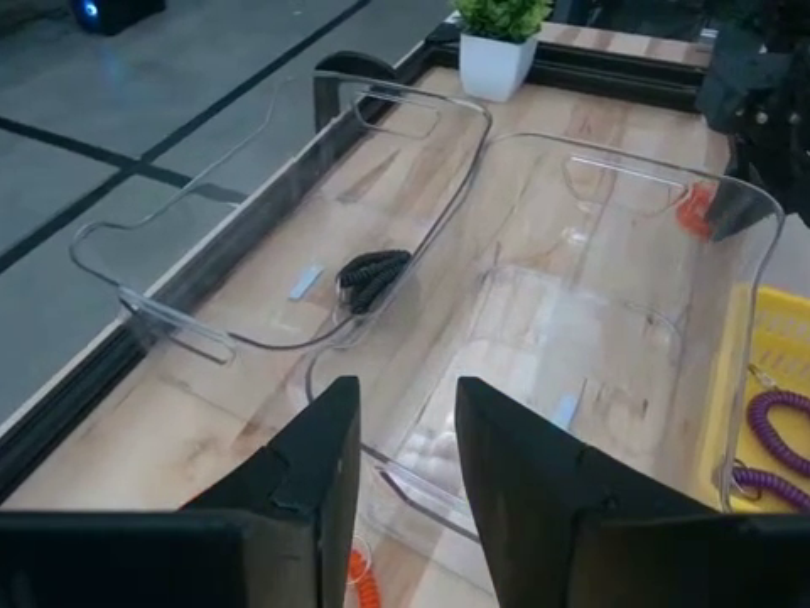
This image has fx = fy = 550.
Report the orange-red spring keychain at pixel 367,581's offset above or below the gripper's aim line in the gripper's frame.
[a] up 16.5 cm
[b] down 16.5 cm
b
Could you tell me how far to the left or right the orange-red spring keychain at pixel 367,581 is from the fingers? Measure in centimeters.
left 0.8 cm
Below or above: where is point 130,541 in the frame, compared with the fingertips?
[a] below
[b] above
a
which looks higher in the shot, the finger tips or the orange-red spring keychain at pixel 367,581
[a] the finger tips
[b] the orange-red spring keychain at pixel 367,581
a
